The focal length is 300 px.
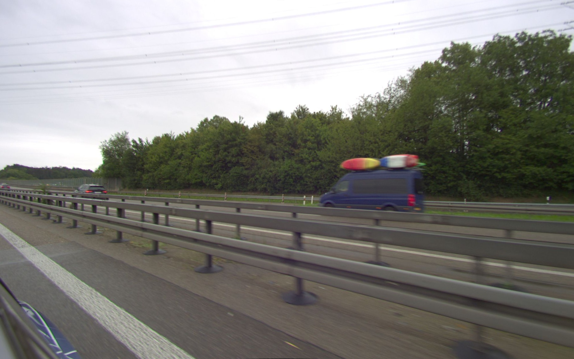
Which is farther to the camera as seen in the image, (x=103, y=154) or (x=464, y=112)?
(x=103, y=154)

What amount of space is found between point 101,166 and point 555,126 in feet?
290

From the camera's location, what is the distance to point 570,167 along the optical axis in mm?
26498

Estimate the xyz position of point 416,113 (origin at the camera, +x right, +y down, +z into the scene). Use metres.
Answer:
(14.19, -6.68, 31.60)

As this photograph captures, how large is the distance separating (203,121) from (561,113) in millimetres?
64989

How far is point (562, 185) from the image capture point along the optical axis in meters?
28.4

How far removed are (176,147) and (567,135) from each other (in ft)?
197

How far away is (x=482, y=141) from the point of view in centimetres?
2975

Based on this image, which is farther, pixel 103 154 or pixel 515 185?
pixel 103 154

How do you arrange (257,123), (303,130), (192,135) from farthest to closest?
(192,135) > (257,123) > (303,130)

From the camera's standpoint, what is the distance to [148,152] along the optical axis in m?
66.0

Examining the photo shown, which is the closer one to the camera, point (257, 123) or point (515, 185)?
point (515, 185)

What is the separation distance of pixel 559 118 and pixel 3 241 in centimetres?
3765

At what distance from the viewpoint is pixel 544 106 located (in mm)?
36112

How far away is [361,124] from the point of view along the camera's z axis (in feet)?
138

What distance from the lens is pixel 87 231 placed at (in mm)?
9657

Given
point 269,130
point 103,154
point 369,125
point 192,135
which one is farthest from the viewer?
point 103,154

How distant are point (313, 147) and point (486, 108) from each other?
20.4 m

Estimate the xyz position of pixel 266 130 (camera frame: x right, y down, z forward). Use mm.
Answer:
(-2923, -8488, 54023)

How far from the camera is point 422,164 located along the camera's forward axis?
14311 mm

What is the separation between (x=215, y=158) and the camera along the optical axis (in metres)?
51.3

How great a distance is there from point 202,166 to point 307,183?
763 inches

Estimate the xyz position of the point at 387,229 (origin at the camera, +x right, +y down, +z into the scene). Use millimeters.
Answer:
(4035, 1897, 11506)
